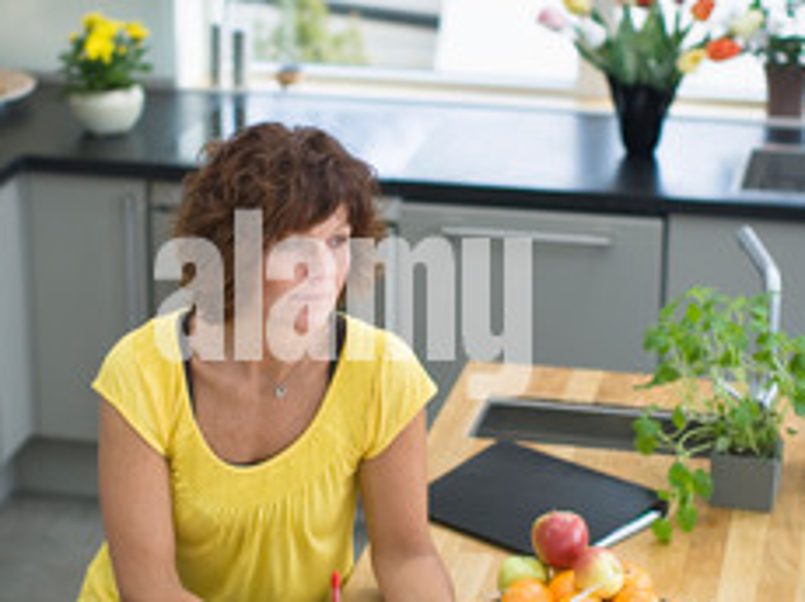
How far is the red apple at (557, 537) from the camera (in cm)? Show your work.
Endpoints: (558, 510), (558, 571)
Actual size ~ 7.6 cm
Size in pixels = 571 - 510 = 61 px
Focal length ~ 2040 px
Distance = focal length * actual size / size in pixels = 2040 * 7.6 / 61 = 254.2 cm
